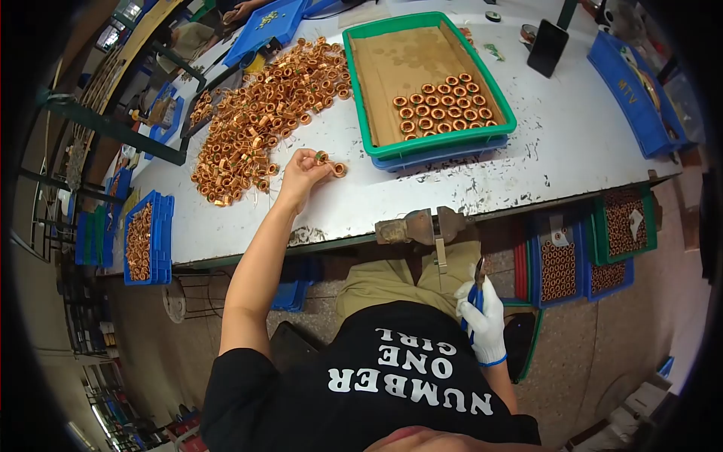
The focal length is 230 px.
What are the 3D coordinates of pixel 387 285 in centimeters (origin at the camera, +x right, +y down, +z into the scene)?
(5.4, 15.0, 57.6)

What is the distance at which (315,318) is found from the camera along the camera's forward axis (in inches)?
47.26

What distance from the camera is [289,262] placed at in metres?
1.049

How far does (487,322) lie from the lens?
0.935 ft

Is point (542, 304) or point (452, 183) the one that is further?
point (542, 304)

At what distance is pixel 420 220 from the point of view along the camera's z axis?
12.61 inches

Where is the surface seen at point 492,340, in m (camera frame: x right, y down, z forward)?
(0.192, 0.174, 0.281)

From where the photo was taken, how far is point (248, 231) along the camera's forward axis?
50.0cm

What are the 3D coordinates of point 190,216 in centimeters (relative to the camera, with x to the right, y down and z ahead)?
(-55.9, -3.2, 58.4)

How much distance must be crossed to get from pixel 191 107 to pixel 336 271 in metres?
1.091

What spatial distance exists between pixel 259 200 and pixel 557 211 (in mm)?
1055

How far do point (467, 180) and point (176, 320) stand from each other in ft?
5.150

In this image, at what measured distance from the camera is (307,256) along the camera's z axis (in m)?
1.071

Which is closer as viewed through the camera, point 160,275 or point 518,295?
point 160,275

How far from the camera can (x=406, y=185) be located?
0.422 m

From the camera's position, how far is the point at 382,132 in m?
0.371

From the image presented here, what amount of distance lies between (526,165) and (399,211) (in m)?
0.277

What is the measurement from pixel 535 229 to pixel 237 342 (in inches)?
40.67

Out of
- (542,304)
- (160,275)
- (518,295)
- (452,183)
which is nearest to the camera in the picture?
(452,183)

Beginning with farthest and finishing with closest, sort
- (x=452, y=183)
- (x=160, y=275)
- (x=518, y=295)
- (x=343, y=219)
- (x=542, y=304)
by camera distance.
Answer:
(x=518, y=295)
(x=542, y=304)
(x=160, y=275)
(x=343, y=219)
(x=452, y=183)

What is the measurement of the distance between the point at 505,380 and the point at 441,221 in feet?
1.032

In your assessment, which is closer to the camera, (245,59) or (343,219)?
(343,219)

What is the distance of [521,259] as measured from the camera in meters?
0.870
